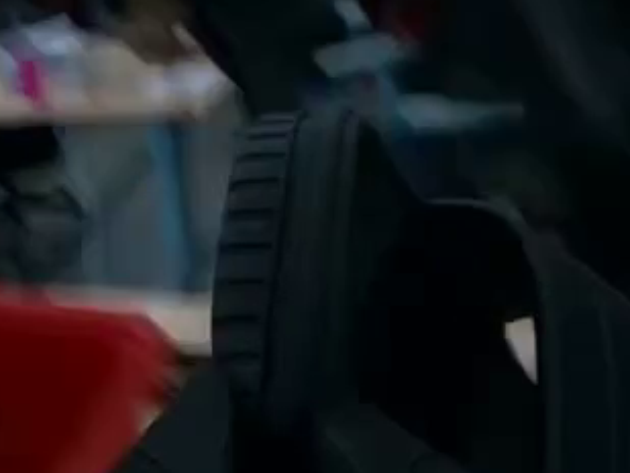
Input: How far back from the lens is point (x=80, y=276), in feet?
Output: The depth is 8.0 feet.
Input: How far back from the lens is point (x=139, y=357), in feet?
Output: The depth is 1.3 feet.
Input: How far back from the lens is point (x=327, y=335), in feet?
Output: The depth is 0.3 feet.
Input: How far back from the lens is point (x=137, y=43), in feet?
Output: The depth is 6.9 feet.
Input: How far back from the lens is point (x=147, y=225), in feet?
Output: The depth is 9.1 feet.
